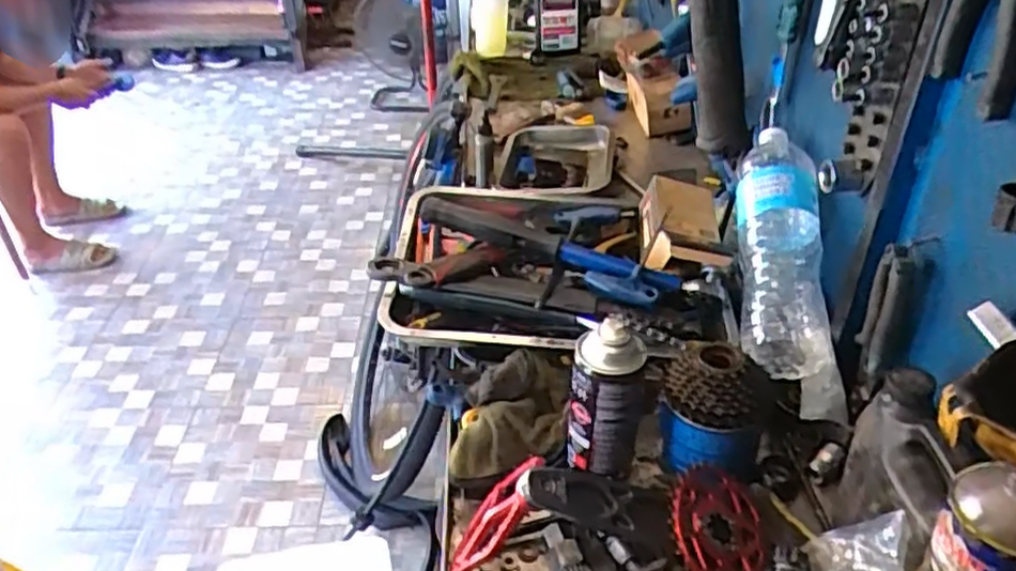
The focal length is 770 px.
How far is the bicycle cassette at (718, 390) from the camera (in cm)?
71.4
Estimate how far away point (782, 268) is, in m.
0.80
